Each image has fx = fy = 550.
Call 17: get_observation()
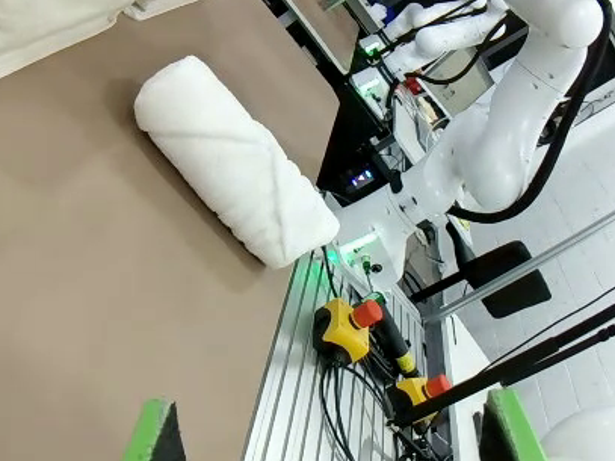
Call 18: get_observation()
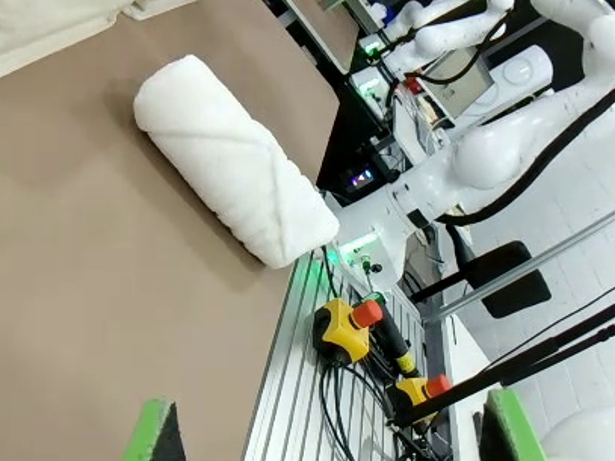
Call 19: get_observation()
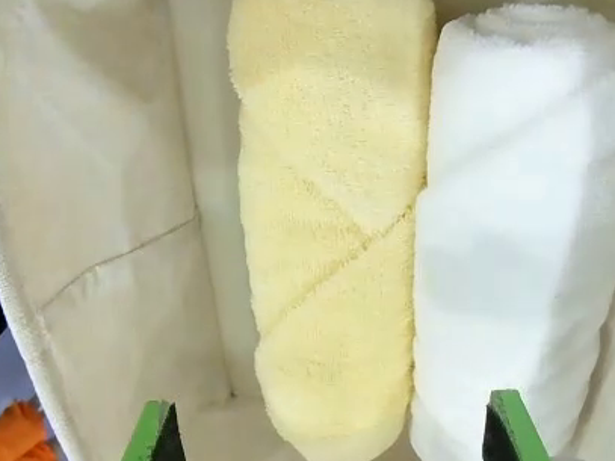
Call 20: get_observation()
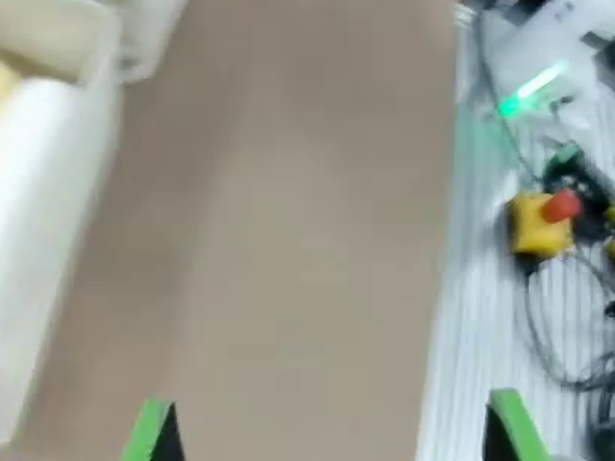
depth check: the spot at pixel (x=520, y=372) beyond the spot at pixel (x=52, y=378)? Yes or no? Yes
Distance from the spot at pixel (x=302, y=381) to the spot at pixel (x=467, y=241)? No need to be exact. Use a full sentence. The spot at pixel (x=467, y=241) and the spot at pixel (x=302, y=381) sit about 0.37 meters from each other.
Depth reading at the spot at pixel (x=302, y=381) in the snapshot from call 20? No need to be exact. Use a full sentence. The spot at pixel (x=302, y=381) in the snapshot from call 20 appears at a camera distance of 0.42 meters.
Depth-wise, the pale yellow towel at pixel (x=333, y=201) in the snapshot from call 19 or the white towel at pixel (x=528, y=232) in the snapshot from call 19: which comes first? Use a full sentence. Comparing how far the pale yellow towel at pixel (x=333, y=201) in the snapshot from call 19 and the white towel at pixel (x=528, y=232) in the snapshot from call 19 are from the camera, the nearer is the white towel.
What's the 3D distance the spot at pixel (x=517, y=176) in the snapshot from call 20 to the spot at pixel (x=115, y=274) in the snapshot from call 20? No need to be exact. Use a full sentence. From the spot at pixel (x=517, y=176) in the snapshot from call 20 to the spot at pixel (x=115, y=274) in the snapshot from call 20 it is 0.61 meters.
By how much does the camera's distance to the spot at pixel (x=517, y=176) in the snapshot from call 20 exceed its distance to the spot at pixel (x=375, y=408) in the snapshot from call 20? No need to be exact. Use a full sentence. Depth-wise, the spot at pixel (x=517, y=176) in the snapshot from call 20 exceeds the spot at pixel (x=375, y=408) in the snapshot from call 20 by 0.35 meters.
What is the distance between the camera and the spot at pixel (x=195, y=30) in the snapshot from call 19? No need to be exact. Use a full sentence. From the lens, the spot at pixel (x=195, y=30) in the snapshot from call 19 is about 0.26 meters away.
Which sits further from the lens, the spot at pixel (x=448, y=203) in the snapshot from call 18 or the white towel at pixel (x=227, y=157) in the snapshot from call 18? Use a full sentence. In terms of distance to the camera, between the white towel at pixel (x=227, y=157) in the snapshot from call 18 and the spot at pixel (x=448, y=203) in the snapshot from call 18 the larger belongs to the spot at pixel (x=448, y=203) in the snapshot from call 18.
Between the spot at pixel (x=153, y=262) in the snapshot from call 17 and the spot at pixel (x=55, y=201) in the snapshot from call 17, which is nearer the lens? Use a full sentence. Measured from the camera, the closer of the spot at pixel (x=55, y=201) in the snapshot from call 17 and the spot at pixel (x=153, y=262) in the snapshot from call 17 is the spot at pixel (x=55, y=201) in the snapshot from call 17.
